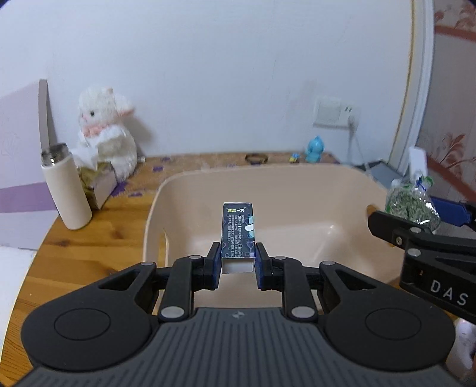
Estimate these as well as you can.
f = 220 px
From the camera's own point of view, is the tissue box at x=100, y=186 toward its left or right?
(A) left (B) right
A
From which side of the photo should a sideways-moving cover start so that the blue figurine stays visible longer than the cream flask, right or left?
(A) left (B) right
A
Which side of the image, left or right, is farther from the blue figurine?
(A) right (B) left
B
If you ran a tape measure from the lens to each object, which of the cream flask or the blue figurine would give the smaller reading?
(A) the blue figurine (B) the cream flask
B
